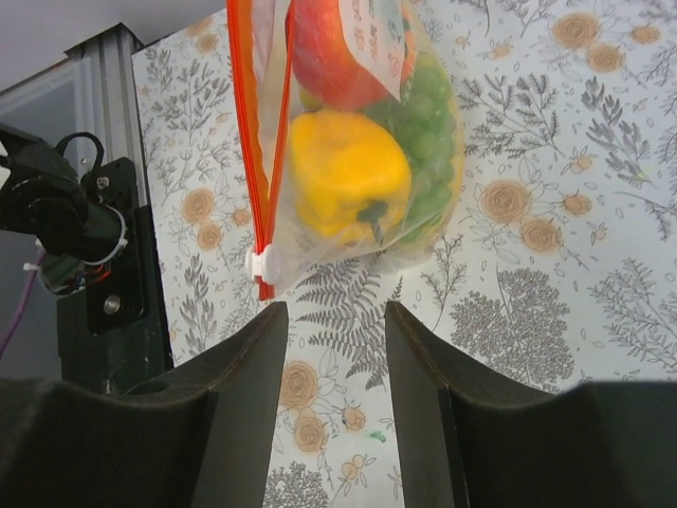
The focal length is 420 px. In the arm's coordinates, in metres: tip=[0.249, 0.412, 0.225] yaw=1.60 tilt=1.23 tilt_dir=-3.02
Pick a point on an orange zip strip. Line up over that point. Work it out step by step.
Orange zip strip: at (250, 115)
Spot straight below the gripper: (404, 365)
Offset right in the image ≈ -0.023 m
Offset up in the image ≈ 0.067 m
Image right, in the arm's axes = (cos(yaw), sin(yaw)) = (cos(1.60), sin(1.60)) = (-0.029, 1.000)
Image up, in the arm's axes = (-sin(yaw), cos(yaw)) = (-1.000, -0.029)
Move = offset right × image right + offset up × image up = -0.023 × (-0.029, 1.000) + 0.067 × (-1.000, -0.029) = (-0.066, -0.025) m
New position = tip + move = (0.249, 0.412) + (-0.066, -0.025) = (0.183, 0.387) m
Distance to move = √((-0.066)² + (-0.025)²) = 0.071 m
Already lined up (within 0.02 m)? 0.071 ≥ 0.02, so no
